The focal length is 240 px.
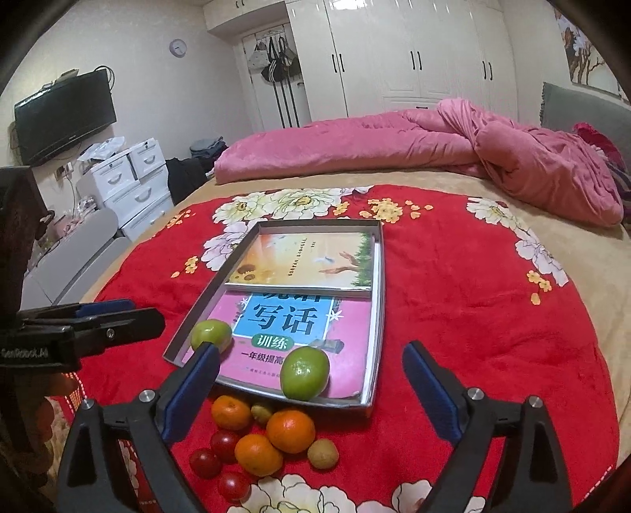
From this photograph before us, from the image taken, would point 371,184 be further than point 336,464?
Yes

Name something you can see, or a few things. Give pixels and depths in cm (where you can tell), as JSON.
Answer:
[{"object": "small brownish fruit", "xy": [323, 454], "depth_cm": 15.6}, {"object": "tray", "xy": [379, 300]}, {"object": "wall television", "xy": [65, 117]}]

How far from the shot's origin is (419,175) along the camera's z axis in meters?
0.611

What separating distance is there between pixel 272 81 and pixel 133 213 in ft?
8.804

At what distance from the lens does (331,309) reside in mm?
292

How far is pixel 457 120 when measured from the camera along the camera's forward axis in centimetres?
61.5

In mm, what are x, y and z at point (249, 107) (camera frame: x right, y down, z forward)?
(-902, -2410, 2750)

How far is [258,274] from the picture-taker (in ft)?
1.141

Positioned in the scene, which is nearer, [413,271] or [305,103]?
[413,271]

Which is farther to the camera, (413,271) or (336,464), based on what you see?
(413,271)

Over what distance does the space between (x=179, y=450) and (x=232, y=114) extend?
3.333 meters

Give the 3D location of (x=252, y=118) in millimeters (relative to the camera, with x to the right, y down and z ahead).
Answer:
(-873, -2281, 2876)

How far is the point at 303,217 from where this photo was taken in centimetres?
47.5

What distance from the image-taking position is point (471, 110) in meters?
0.542

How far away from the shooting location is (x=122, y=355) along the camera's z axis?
26.6cm

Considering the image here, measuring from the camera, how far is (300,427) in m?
0.168

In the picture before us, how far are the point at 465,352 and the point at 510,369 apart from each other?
0.195 ft

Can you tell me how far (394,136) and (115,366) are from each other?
902 mm
